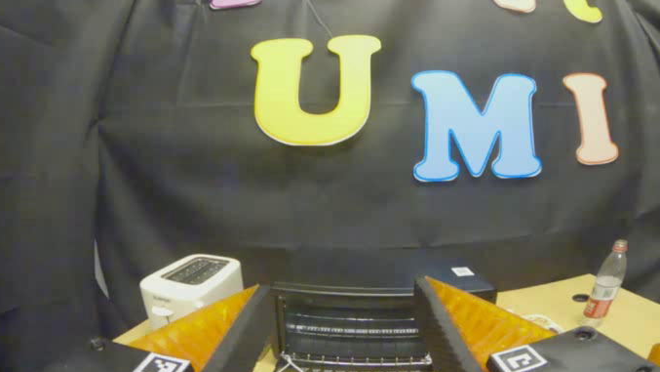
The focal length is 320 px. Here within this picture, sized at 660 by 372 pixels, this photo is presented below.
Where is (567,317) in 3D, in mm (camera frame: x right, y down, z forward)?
(495, 345, 463)

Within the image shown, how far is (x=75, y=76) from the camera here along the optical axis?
24.61 inches

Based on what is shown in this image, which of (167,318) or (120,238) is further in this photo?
(120,238)

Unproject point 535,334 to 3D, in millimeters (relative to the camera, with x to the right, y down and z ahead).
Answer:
(72, 64, 82)

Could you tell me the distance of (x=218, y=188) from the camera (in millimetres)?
784

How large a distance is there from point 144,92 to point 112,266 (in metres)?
0.64

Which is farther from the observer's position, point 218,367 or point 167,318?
point 167,318

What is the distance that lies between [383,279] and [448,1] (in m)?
0.88

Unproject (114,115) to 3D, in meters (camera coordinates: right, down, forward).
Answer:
(-0.679, -0.223, 0.787)

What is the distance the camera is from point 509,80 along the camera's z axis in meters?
0.71

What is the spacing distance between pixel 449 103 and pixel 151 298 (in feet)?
2.67

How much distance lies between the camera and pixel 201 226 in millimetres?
791

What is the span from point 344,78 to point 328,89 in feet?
0.18

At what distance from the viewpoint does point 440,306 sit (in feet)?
0.39

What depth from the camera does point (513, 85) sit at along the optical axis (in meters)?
0.71

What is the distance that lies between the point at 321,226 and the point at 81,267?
706 mm

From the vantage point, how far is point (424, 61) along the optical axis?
29.20 inches

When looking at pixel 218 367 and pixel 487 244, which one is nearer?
pixel 218 367

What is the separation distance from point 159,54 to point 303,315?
929mm

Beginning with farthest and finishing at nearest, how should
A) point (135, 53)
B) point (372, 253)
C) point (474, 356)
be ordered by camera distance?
point (135, 53) → point (372, 253) → point (474, 356)

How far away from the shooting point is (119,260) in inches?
31.67

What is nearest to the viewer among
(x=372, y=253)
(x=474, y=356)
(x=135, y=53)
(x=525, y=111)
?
(x=474, y=356)

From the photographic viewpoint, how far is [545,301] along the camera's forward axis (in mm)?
568
